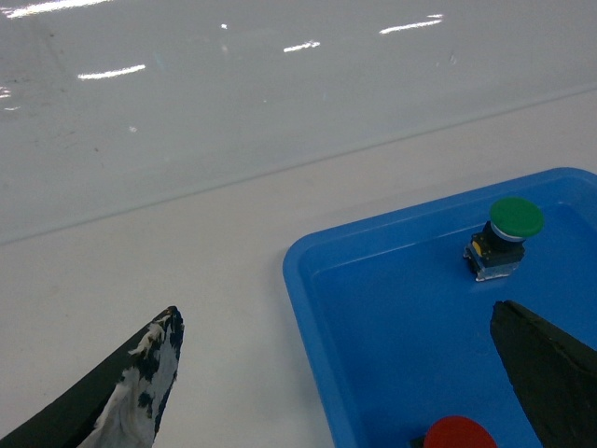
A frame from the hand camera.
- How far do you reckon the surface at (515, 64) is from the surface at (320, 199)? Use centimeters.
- 32.8 centimeters.
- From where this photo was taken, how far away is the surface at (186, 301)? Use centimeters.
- 35.3 centimeters.
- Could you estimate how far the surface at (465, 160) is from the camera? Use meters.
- 0.449 meters.
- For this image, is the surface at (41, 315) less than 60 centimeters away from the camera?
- Yes.
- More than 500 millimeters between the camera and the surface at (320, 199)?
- No.
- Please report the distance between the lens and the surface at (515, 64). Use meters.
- 0.495 meters.
